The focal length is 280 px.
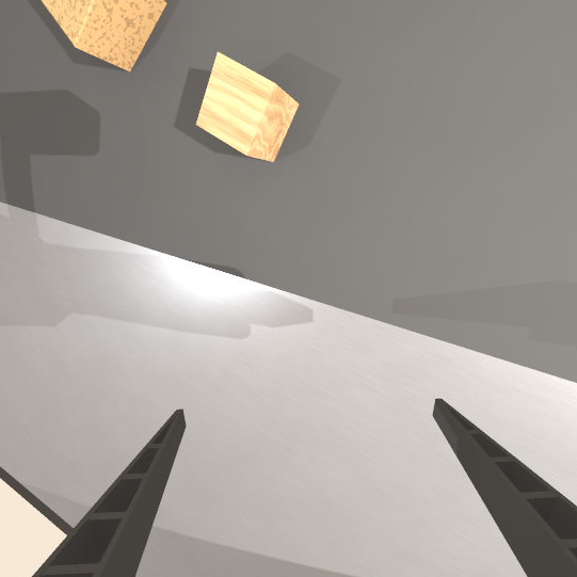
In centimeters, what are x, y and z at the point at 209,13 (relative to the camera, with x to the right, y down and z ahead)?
(-4.8, -16.9, 17.0)

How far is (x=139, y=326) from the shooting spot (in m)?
0.281

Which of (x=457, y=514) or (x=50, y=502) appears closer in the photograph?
(x=457, y=514)

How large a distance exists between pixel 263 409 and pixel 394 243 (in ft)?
0.591

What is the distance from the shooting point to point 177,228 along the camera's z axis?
8.96 inches

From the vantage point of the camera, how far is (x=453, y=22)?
132 millimetres

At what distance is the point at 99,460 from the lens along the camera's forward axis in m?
0.397

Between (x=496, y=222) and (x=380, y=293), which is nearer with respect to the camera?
(x=496, y=222)

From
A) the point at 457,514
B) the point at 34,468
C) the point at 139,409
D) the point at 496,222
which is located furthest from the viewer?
the point at 34,468

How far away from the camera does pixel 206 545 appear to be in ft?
1.184

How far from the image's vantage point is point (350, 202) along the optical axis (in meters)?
0.174

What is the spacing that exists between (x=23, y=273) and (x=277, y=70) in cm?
36.1

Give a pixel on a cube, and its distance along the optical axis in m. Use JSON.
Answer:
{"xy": [245, 110], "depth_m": 0.144}

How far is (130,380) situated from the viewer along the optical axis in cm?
31.4

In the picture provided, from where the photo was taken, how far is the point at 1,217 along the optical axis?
31.0 cm

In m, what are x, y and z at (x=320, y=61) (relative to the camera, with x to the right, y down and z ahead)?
(0.018, -0.128, 0.157)

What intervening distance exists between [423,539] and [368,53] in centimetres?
34.7

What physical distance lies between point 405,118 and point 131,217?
0.724 ft
